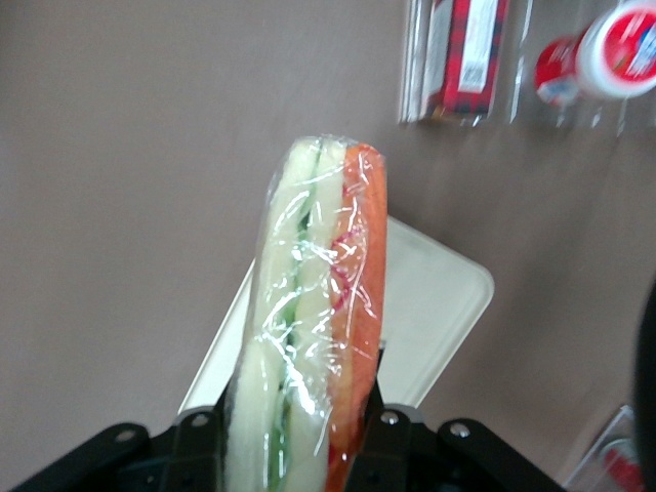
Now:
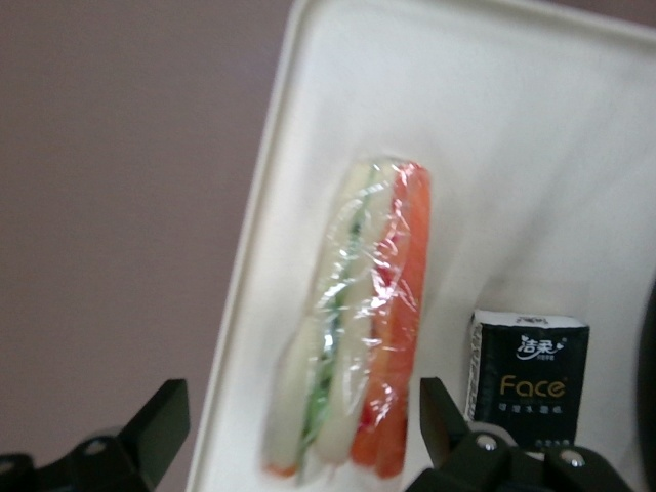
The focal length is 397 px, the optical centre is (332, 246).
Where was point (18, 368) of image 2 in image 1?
[107, 317]
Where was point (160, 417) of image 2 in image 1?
on the gripper
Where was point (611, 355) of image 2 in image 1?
[397, 362]
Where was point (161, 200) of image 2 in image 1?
[206, 252]
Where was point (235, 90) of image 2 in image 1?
[253, 213]
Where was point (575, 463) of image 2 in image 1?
on the gripper
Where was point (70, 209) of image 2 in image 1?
[157, 246]
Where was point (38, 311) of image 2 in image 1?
[126, 290]
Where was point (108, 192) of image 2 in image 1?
[179, 242]
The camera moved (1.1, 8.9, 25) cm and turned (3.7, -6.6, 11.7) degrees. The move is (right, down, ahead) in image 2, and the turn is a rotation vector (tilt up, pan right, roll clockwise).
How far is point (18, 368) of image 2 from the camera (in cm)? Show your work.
Same point in image 1: (107, 317)
Lens distortion: small
With the camera's turn undone = (107, 317) rotated by (-3.7, 6.6, -11.7) degrees = (181, 377)
Parallax in x = 181 - 18 = 163 px
Pixels from centre = 181 - 332 = -151 px
Depth = (focal length · move right - pixels from centre · move ahead) / parallax = (397 · 1.1 - (-151) · 25) / 163 = (436.7 - (-3775)) / 163 = 4211.7 / 163 = 25.8 cm
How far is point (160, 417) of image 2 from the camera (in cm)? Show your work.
Same point in image 1: it moves with the camera, so can't triangulate
Depth by eye ≈ 11.7 cm
